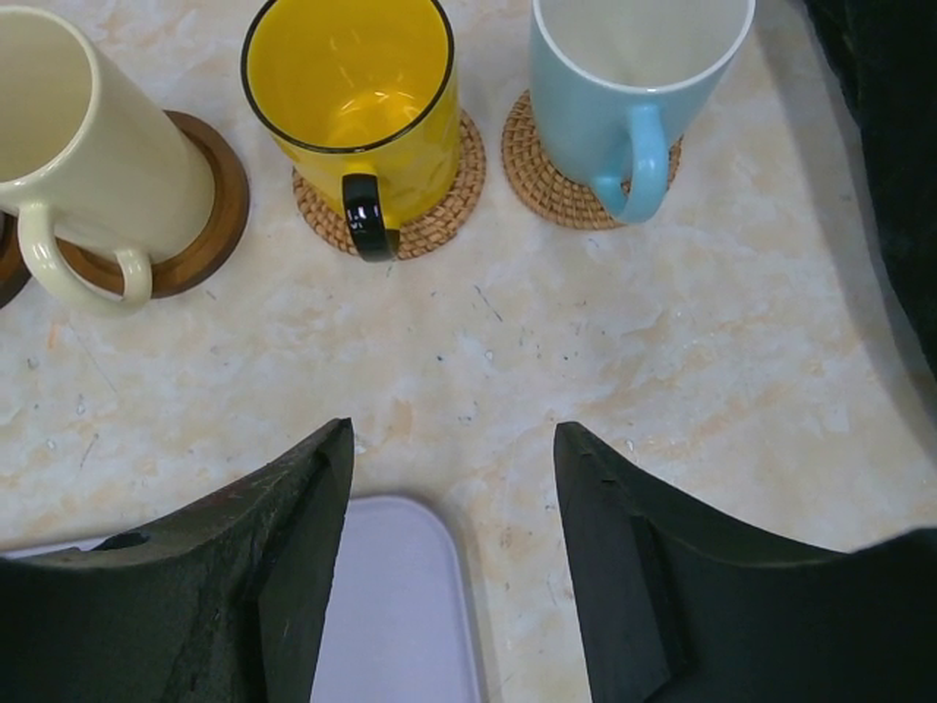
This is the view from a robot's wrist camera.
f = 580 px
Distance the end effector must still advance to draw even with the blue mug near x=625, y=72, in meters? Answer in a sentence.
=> The approach depth from the fingertips to the blue mug near x=625, y=72 is about 0.225 m.
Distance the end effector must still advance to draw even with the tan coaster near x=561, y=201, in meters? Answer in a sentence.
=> The approach depth from the fingertips to the tan coaster near x=561, y=201 is about 0.181 m.
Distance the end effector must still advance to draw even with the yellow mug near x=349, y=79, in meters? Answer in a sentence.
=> The approach depth from the fingertips to the yellow mug near x=349, y=79 is about 0.218 m.
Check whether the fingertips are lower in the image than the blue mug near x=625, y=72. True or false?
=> True.
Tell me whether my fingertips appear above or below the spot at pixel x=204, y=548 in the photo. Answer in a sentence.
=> The fingertips appear above the spot at pixel x=204, y=548 in the photo.
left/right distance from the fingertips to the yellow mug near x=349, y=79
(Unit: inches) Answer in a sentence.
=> The lateral move that lines the hand up with the yellow mug near x=349, y=79 is 2.2 in to the left.
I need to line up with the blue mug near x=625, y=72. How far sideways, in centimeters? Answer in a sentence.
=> To line the gripper up with the blue mug near x=625, y=72, it needs to move 8.7 cm to the right.
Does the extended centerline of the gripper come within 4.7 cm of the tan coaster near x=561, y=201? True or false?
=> False
